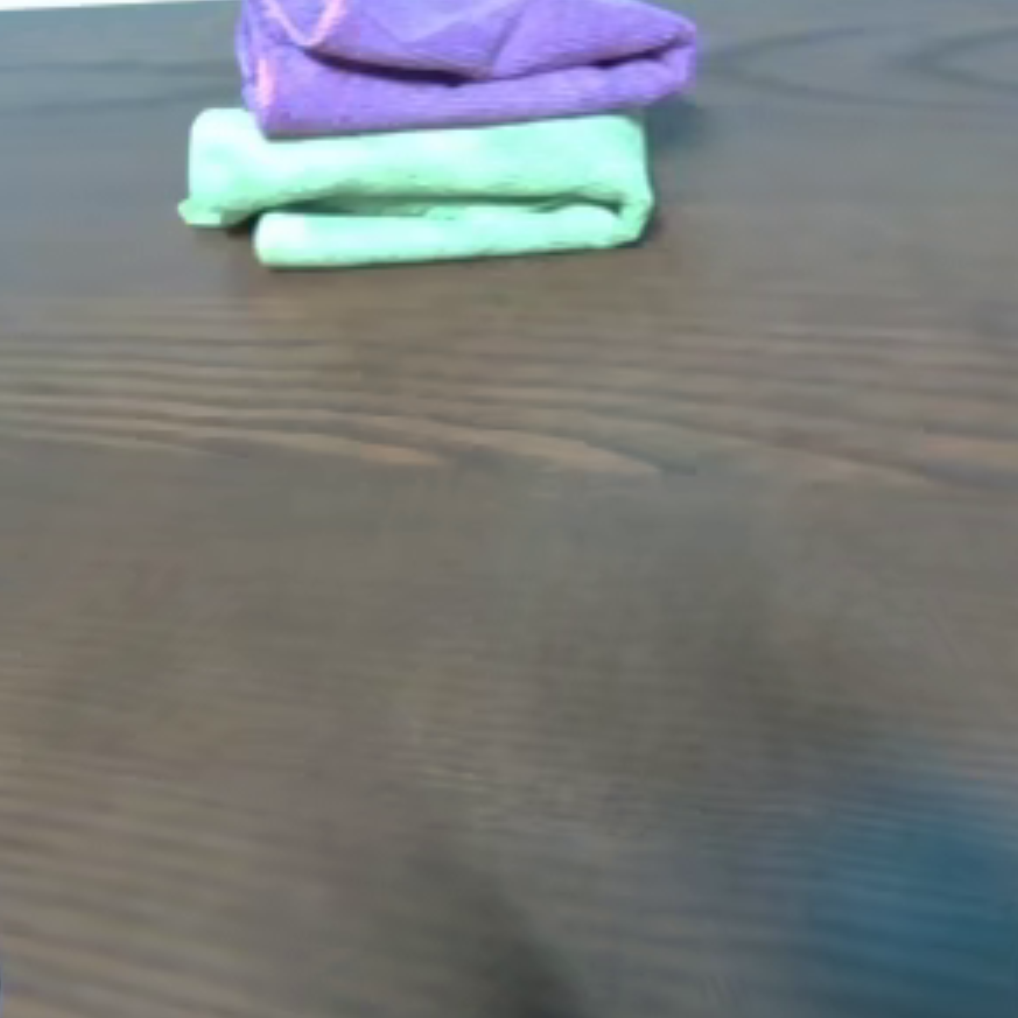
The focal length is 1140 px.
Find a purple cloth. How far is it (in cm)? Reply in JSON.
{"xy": [390, 40], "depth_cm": 36.6}
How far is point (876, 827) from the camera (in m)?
0.24
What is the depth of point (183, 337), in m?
0.39
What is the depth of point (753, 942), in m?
0.22
